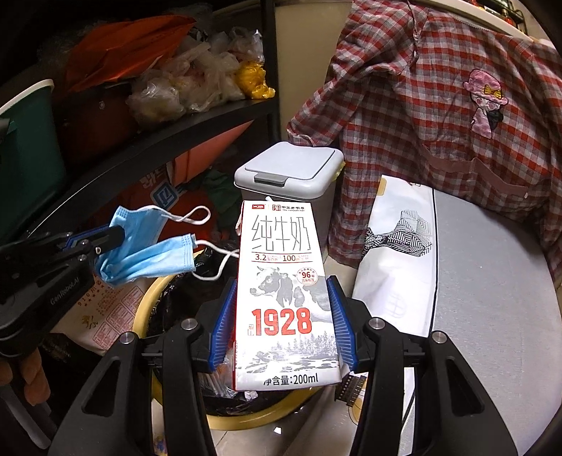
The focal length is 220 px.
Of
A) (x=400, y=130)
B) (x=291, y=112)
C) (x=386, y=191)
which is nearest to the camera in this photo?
(x=386, y=191)

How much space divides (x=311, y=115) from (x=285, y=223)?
450mm

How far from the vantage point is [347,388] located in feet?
0.523

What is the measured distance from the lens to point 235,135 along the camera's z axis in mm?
505

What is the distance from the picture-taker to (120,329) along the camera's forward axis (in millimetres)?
295

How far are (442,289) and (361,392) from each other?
186 millimetres

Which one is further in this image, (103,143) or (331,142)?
(331,142)

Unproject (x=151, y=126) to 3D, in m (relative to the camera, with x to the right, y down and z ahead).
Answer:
(-0.265, -0.207, 0.359)

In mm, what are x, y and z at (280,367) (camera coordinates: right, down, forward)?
(0, 60, 80)

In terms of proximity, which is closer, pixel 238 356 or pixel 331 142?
pixel 238 356

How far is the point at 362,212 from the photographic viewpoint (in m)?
0.573

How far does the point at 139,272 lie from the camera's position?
15.7 cm

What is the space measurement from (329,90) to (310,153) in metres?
0.160

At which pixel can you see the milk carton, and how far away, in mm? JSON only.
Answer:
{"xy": [286, 295], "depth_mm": 105}

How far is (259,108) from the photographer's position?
47.6cm

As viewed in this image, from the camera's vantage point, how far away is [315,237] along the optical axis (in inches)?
5.24

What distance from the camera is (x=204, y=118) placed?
14.10 inches

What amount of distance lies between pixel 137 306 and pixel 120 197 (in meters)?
0.206
